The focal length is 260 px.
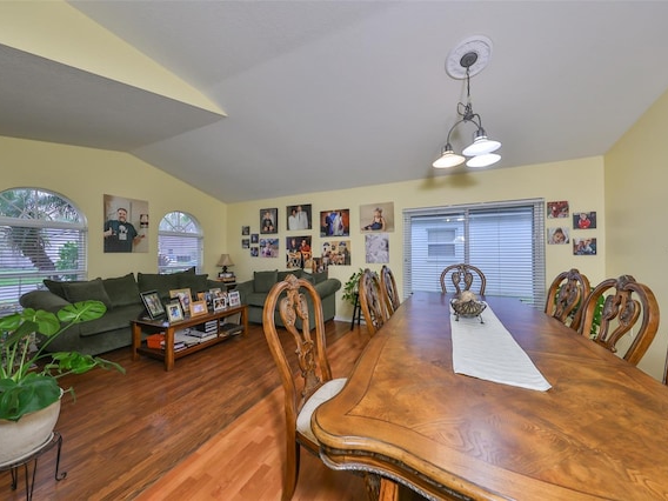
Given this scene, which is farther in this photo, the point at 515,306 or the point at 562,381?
the point at 515,306

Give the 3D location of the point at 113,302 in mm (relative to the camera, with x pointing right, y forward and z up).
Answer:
(-2958, 3484, -700)

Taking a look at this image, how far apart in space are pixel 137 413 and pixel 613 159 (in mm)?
5049

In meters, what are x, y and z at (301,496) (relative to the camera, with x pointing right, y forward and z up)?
(-0.16, 1.27, -1.20)

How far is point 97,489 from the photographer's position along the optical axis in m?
1.30

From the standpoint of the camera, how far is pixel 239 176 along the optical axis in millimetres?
4453

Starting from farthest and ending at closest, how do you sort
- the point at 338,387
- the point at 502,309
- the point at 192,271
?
1. the point at 192,271
2. the point at 502,309
3. the point at 338,387

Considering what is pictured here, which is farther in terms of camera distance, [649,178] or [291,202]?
[291,202]

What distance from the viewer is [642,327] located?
3.62ft

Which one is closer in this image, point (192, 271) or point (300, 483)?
point (300, 483)

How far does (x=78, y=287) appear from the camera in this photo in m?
3.21

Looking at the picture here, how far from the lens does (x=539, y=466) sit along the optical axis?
1.74 ft

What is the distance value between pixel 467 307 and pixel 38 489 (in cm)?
248

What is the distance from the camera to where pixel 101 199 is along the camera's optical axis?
3885mm

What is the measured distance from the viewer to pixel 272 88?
8.36 ft

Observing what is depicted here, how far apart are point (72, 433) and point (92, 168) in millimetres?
3683

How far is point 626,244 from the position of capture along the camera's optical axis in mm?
2614

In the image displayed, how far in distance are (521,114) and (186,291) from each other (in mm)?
4008

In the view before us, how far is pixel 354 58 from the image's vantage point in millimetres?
2135

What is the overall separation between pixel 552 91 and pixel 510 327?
217cm

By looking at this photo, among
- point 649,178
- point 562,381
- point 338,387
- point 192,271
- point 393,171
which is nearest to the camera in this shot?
point 562,381

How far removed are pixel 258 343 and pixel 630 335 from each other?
408 centimetres

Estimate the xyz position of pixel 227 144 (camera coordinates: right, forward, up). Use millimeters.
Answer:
(-1476, 3608, 1476)
